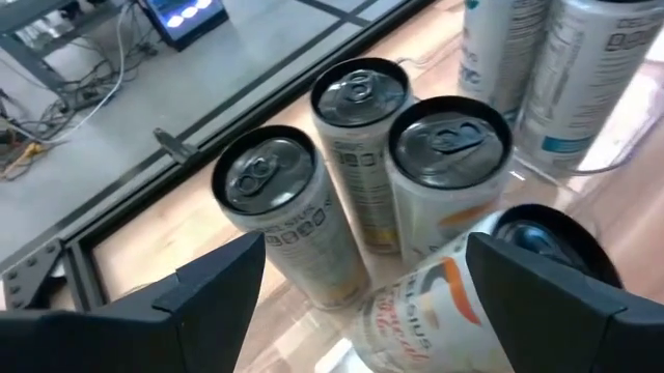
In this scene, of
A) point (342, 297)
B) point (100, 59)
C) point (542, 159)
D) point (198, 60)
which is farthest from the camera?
point (100, 59)

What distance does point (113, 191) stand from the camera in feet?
5.77

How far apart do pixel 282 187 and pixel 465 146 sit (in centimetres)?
8.5

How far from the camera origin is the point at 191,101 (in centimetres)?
203.3

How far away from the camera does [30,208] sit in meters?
1.84

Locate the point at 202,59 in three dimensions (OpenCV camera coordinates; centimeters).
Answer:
(-89.5, -88.2, 226.0)

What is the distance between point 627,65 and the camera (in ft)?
0.67

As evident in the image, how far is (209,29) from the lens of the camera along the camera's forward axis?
2456 millimetres

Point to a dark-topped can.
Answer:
[468,285]

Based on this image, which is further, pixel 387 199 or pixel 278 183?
pixel 387 199

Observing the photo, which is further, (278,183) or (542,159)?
(542,159)

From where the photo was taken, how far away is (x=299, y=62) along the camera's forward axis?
1979mm

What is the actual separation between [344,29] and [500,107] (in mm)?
2001

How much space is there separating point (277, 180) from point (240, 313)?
0.274ft

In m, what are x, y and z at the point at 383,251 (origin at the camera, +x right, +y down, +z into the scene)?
(0.041, 0.052, 0.287)

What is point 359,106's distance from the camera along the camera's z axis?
17.8 centimetres

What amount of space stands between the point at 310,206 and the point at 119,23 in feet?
10.60

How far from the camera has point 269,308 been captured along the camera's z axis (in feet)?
0.96
